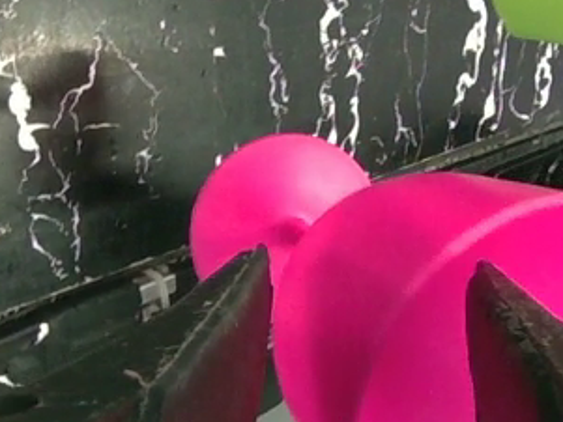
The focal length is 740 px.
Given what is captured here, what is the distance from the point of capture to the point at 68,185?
32.9 cm

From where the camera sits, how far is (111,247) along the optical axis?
0.35 m

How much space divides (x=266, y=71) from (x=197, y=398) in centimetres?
30.1

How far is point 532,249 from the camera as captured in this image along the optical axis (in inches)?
6.40

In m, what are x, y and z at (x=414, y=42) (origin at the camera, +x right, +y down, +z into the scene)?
(0.084, -0.106, 0.450)

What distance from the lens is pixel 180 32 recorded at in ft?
1.11

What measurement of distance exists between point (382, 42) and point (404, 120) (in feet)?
0.20

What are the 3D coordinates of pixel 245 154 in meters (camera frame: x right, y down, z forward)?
(-0.013, -0.022, 0.278)

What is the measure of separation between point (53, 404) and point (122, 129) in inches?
10.59

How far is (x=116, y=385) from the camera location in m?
0.08

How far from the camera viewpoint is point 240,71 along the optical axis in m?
0.37

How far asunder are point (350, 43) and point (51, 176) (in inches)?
7.18

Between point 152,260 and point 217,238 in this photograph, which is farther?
point 152,260

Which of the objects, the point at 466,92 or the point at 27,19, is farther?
the point at 466,92

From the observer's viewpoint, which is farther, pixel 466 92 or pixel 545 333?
pixel 466 92

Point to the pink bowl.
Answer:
[406, 361]

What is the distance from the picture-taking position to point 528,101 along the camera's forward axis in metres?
0.57

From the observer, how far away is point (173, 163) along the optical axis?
0.36 metres
